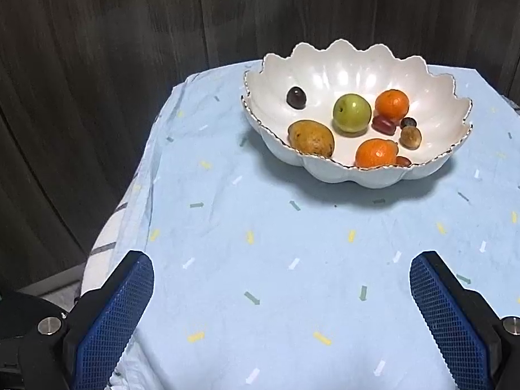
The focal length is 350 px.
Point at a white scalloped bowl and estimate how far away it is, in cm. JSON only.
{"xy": [448, 114], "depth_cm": 40.6}
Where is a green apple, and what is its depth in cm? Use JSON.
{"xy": [351, 112], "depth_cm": 40.6}
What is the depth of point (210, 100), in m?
0.499
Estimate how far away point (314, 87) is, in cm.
49.3
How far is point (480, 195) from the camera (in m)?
0.350
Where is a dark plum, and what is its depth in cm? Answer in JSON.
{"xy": [296, 97], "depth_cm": 46.1}
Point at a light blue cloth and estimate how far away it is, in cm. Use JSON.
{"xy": [342, 283], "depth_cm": 28.2}
